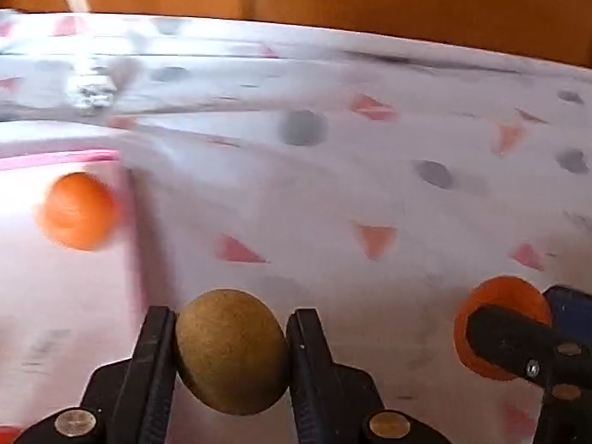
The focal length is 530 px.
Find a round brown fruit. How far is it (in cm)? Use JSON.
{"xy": [230, 350], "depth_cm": 10.5}
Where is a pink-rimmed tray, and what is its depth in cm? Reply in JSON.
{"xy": [76, 301], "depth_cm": 24.3}
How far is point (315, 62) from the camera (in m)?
0.459
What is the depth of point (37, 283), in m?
0.249
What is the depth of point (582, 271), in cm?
28.3
